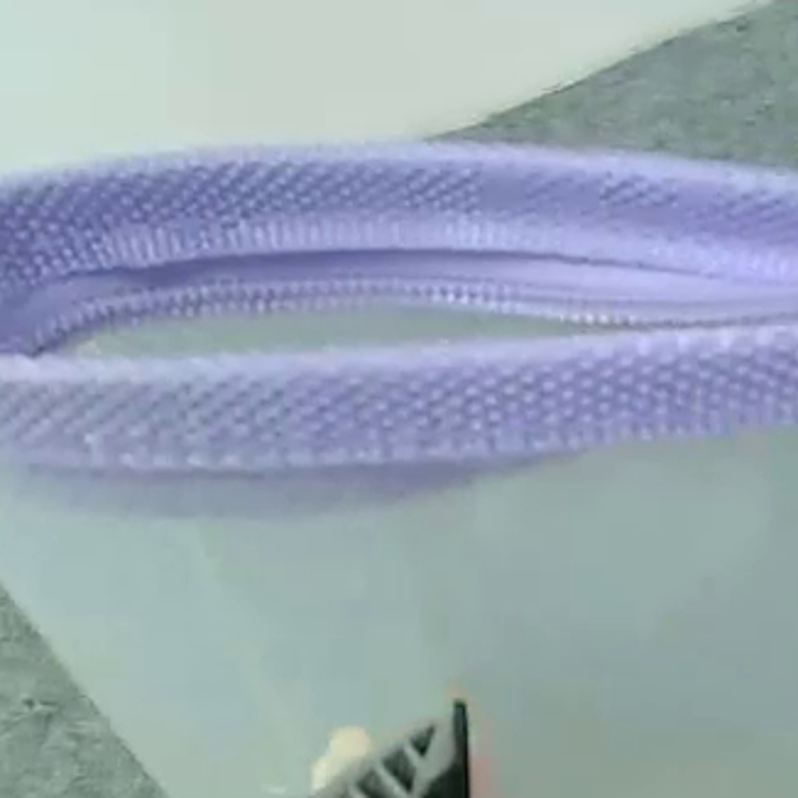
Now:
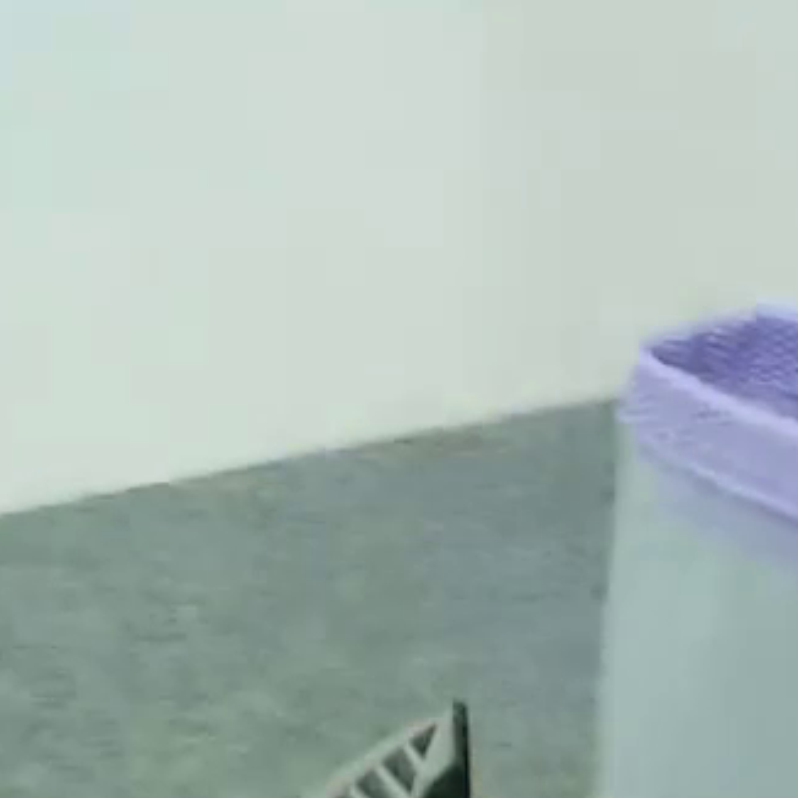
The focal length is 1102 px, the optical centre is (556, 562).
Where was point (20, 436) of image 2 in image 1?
out of view
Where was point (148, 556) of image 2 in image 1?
out of view
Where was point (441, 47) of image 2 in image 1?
out of view
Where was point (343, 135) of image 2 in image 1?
out of view
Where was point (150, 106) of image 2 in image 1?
out of view
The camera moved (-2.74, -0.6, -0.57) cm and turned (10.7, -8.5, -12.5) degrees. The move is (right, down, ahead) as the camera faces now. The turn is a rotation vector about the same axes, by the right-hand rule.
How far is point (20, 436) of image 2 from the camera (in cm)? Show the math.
In image 1: out of view, so can't triangulate
Estimated depth ≈ 47.5 cm
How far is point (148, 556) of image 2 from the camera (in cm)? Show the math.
In image 1: out of view, so can't triangulate
Estimated depth ≈ 46.2 cm
